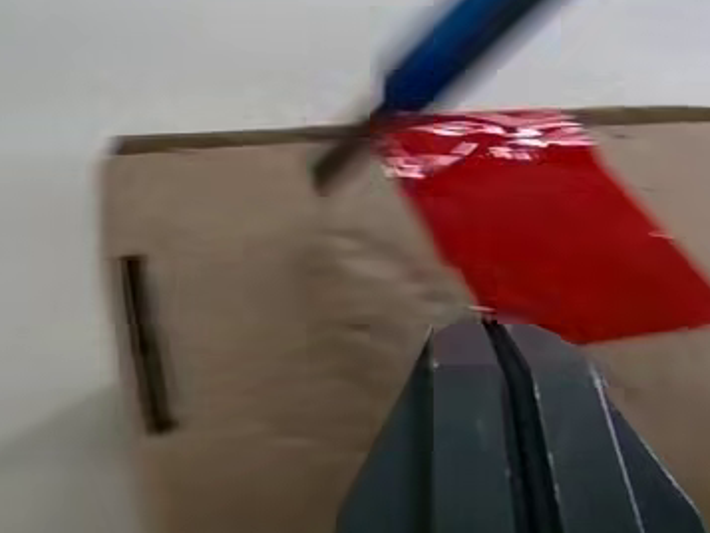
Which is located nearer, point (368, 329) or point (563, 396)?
point (563, 396)

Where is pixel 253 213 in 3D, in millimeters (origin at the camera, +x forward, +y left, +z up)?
(139, 17, 9)

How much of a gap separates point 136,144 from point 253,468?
0.078m

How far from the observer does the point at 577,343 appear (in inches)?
4.66

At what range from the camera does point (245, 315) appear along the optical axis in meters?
0.120

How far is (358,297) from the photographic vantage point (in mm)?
124

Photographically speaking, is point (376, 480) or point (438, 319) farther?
point (438, 319)

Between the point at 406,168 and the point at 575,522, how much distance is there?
0.329 ft

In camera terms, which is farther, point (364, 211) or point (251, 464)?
point (364, 211)

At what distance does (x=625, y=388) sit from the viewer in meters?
0.111

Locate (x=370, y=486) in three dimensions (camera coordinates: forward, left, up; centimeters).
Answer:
(6.5, -0.1, -1.9)

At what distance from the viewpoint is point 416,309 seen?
4.81 inches

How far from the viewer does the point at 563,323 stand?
12.2cm

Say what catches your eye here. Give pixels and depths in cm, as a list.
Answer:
- tape (565, 223): 14.2 cm

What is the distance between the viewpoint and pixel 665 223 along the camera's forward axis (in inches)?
5.72

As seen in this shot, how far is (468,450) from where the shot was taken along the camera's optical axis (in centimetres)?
6.4

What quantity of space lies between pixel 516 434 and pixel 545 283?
0.211 feet

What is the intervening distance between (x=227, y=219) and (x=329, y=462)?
54 millimetres
